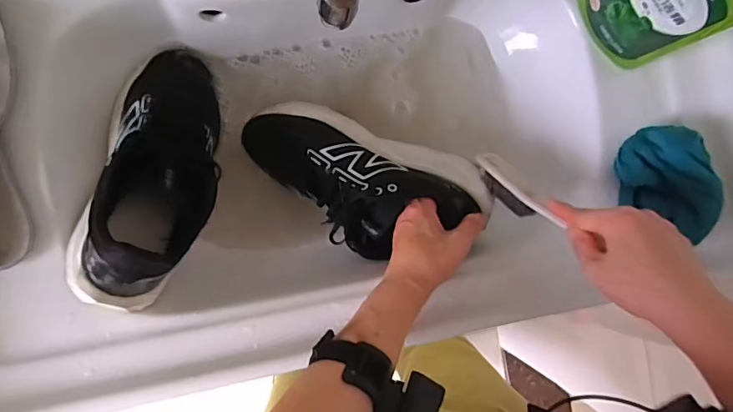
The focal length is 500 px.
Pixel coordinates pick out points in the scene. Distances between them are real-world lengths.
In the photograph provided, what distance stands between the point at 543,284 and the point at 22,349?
0.482m

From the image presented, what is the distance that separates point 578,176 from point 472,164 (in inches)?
5.02

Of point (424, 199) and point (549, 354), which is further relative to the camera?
point (549, 354)

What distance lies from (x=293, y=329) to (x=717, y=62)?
508 millimetres

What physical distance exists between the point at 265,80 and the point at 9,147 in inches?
9.81

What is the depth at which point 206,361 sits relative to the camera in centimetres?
45.0

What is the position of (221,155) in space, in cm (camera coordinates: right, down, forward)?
(-15.9, -5.5, 54.4)

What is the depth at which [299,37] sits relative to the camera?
21.89 inches

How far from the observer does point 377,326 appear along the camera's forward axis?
384mm

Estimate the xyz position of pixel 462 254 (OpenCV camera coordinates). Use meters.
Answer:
(0.086, 0.044, 0.444)

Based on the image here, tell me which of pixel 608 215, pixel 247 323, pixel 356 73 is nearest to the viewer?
pixel 608 215

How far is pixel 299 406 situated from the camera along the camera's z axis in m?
0.324

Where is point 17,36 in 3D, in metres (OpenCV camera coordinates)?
(-0.302, -0.147, 0.429)

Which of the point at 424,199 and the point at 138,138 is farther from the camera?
the point at 424,199

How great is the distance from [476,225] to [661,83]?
0.267 metres

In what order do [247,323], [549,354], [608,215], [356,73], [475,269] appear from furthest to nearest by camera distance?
[549,354]
[356,73]
[475,269]
[247,323]
[608,215]

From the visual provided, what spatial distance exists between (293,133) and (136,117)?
158 mm

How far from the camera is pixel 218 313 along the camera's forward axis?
0.469 m

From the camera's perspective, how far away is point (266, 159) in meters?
0.553

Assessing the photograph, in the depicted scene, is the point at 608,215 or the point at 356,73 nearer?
the point at 608,215

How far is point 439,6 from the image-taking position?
1.865ft

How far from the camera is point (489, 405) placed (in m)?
0.573

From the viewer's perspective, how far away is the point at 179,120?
1.560ft
